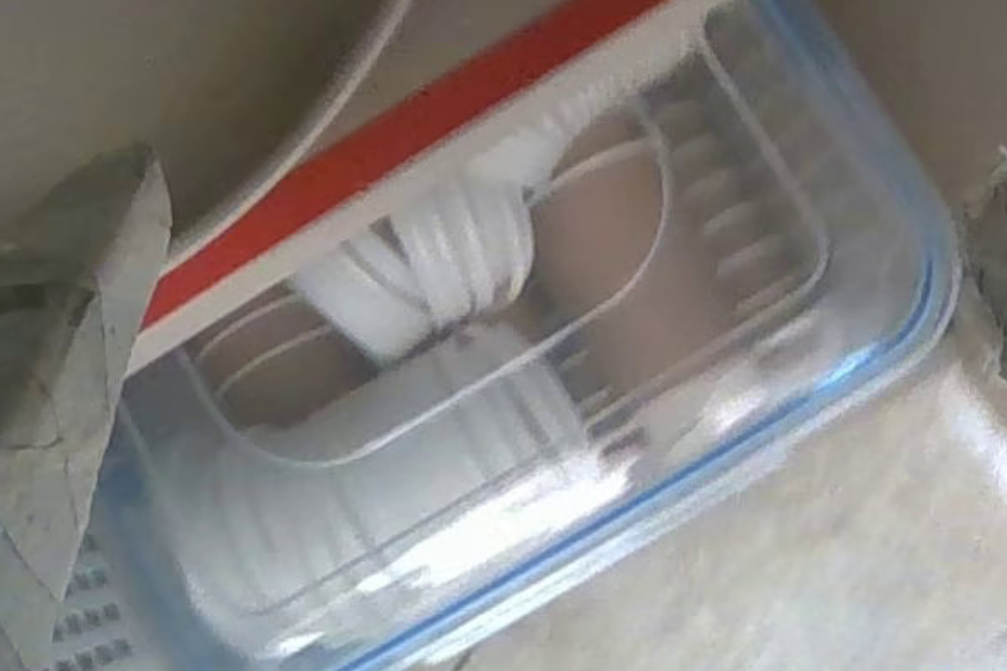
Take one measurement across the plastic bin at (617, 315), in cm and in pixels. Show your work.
Physical span ≈ 31.0 cm
Edges: (126, 606), (902, 147)
Span in pixels = √((902 - 126)² + (606 - 147)²) = 902 px
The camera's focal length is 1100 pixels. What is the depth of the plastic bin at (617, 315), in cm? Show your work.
Depth = focal length × physical span / span in pixels = 1100 × 31.0 / 902 = 37.8 cm
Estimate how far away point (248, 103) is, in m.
0.18
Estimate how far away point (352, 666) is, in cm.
36.9
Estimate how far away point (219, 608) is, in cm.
38.5
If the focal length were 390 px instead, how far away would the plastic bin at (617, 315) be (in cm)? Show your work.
Depth = focal length × physical span / span in pixels = 390 × 31.0 / 902 = 13.4 cm
